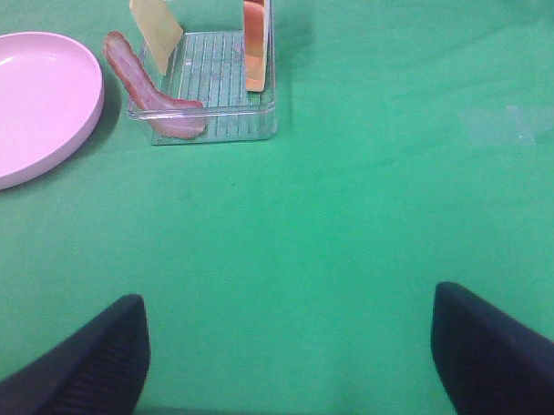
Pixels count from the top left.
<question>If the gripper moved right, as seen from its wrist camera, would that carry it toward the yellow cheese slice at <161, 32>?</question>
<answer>No</answer>
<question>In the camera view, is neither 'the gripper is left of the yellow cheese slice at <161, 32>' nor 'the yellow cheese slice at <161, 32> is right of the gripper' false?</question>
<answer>No</answer>
